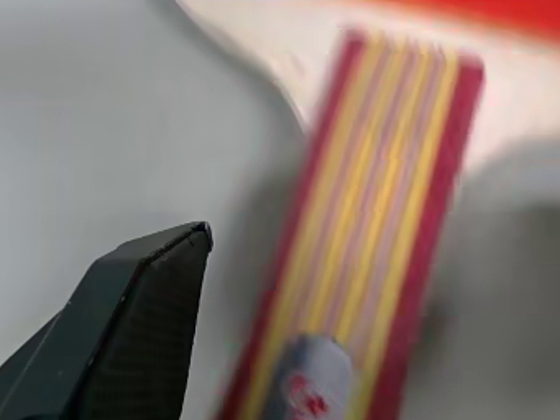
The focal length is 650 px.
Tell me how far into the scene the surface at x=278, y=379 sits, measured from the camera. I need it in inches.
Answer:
3.8 in.
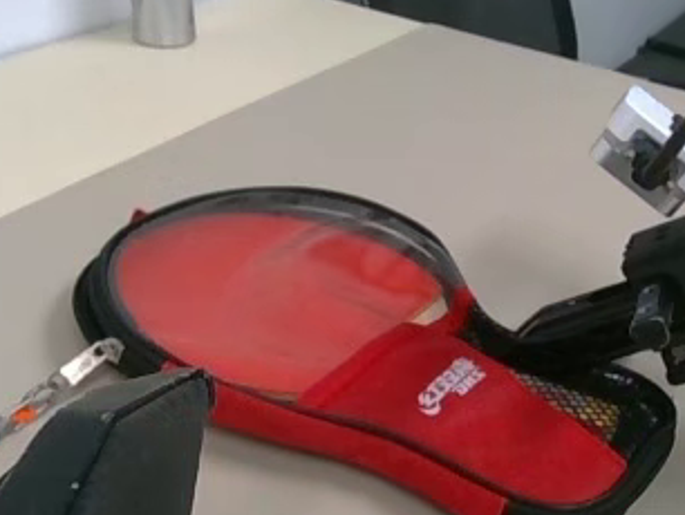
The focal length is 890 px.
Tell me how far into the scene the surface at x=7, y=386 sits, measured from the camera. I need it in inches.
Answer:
15.3 in.
